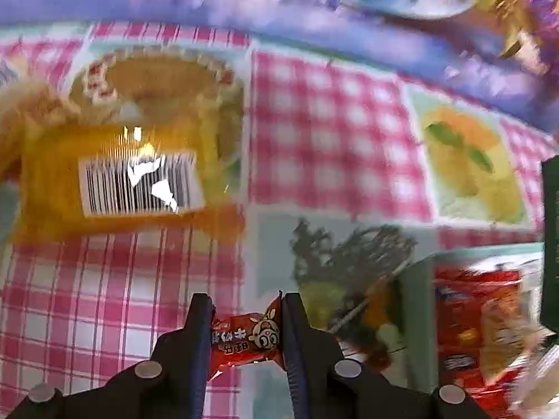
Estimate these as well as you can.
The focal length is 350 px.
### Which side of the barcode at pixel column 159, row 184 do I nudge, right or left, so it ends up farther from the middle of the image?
Right

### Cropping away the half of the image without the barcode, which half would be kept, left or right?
Left

